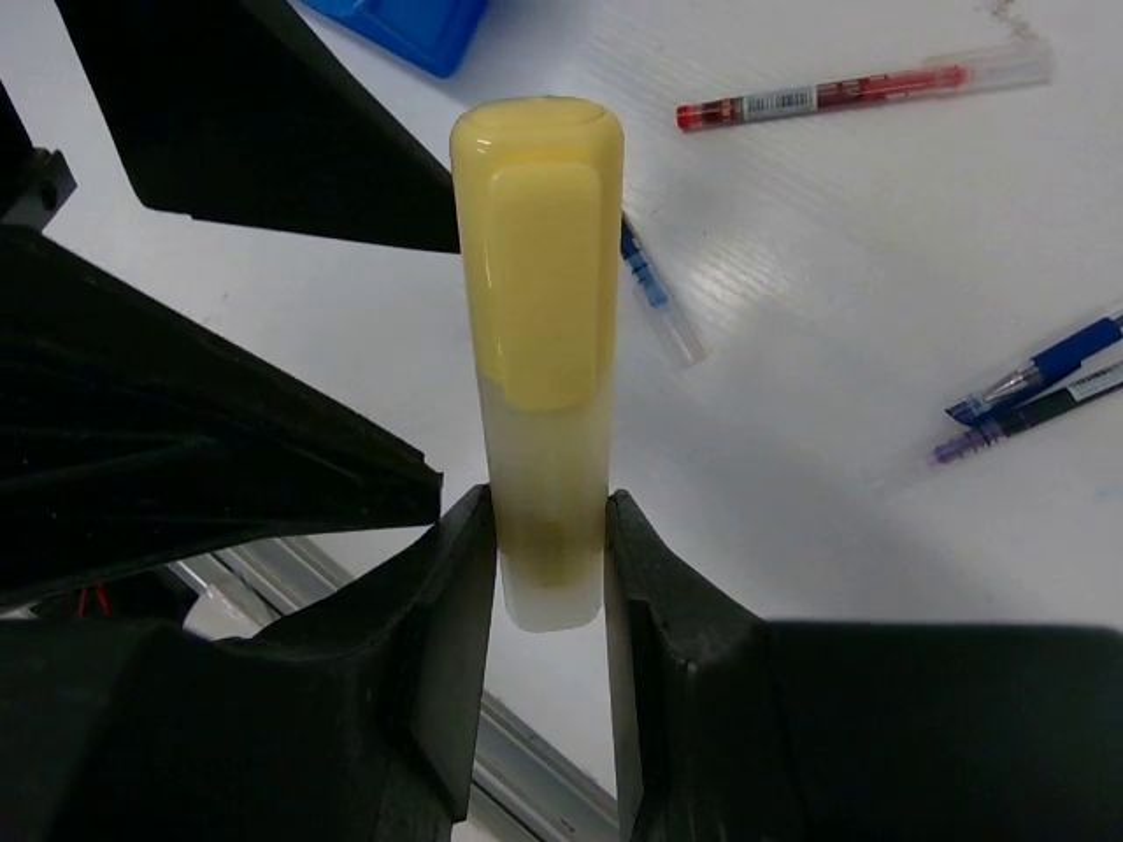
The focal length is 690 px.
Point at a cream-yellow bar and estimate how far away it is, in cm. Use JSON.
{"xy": [536, 299], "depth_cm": 10.1}
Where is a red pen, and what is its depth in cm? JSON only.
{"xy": [825, 97], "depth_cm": 28.1}
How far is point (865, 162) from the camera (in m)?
0.284
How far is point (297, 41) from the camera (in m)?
0.130
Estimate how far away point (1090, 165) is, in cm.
26.0
